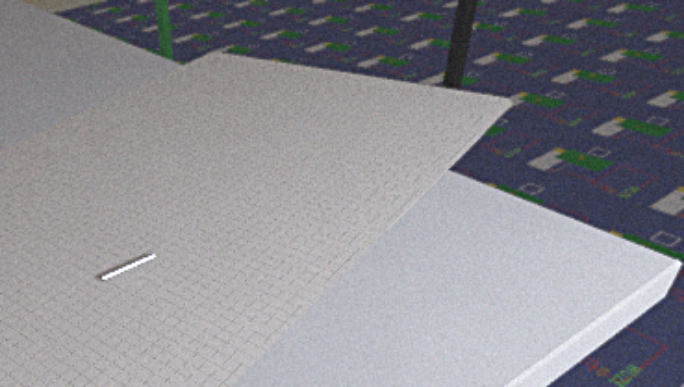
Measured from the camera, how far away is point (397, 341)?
340 mm

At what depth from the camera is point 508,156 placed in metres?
2.437

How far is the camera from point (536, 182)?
2271 mm

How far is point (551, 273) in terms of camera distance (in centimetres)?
40.7

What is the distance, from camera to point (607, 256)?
0.427 m

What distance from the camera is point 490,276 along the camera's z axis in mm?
399

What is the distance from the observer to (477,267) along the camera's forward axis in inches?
16.02

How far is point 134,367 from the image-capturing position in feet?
0.983

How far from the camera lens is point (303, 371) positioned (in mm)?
312
